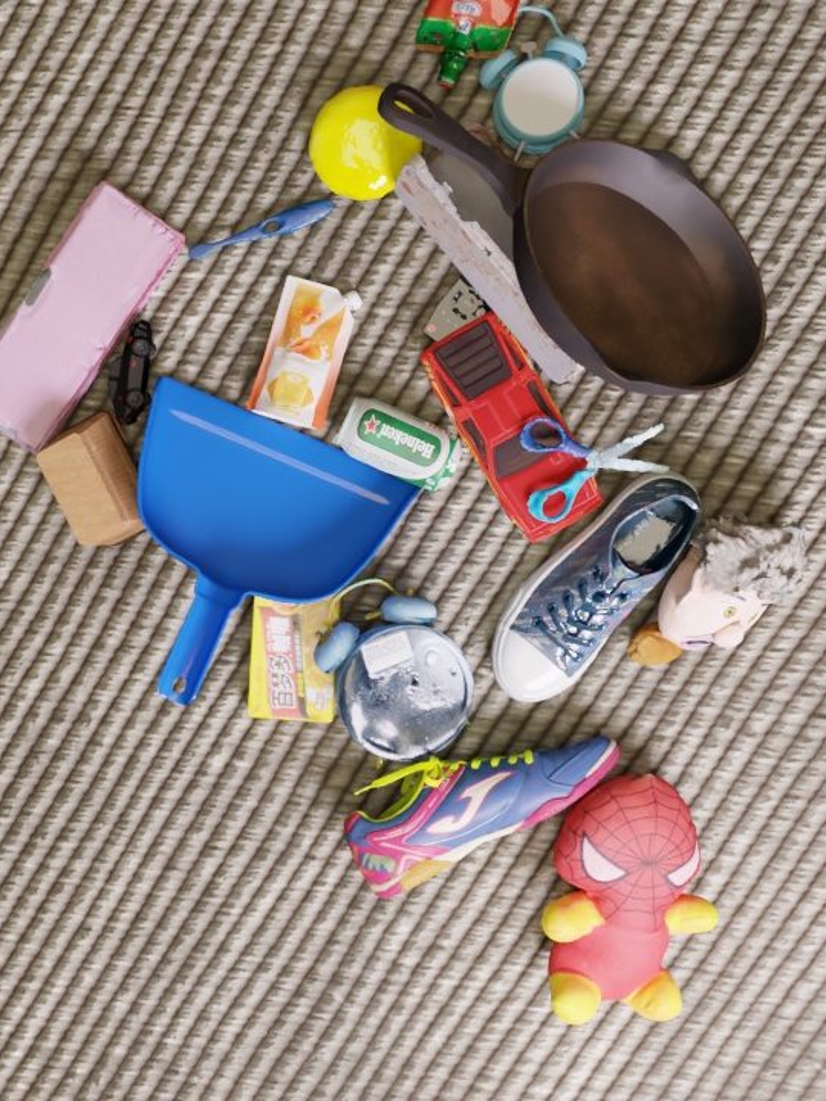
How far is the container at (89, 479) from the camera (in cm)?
121.4
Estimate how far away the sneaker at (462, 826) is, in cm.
118.4
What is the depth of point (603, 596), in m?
1.13
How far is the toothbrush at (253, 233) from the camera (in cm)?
120.5
